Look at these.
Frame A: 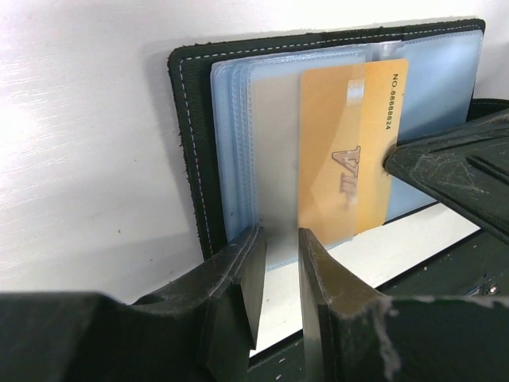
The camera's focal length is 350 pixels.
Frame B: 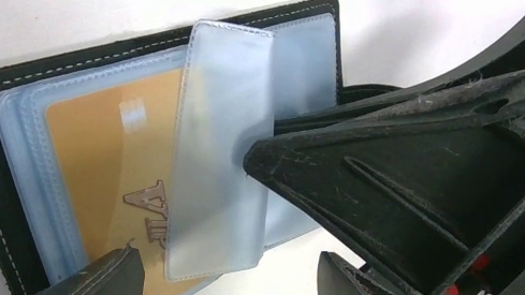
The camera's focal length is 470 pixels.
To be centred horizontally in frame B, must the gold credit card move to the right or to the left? right
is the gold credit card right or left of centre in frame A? right
